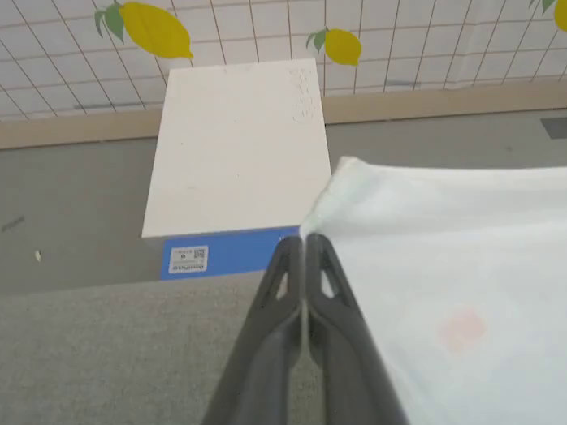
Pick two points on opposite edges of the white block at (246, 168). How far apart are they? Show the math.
Actual size ≈ 22.5 cm
Endpoints: (151, 176), (329, 162)
Size in pixels = sqrt((329 - 151)^2 + (176 - 162)^2) = 179 px
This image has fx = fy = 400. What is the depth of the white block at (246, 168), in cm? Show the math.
Depth = focal length * actual size / size in pixels = 400 * 22.5 / 179 = 50.3 cm
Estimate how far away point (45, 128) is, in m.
0.70
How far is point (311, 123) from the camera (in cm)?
53.8
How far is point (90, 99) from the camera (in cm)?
65.1
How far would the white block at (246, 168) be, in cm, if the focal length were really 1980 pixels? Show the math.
Depth = focal length * actual size / size in pixels = 1980 * 22.5 / 179 = 248.9 cm
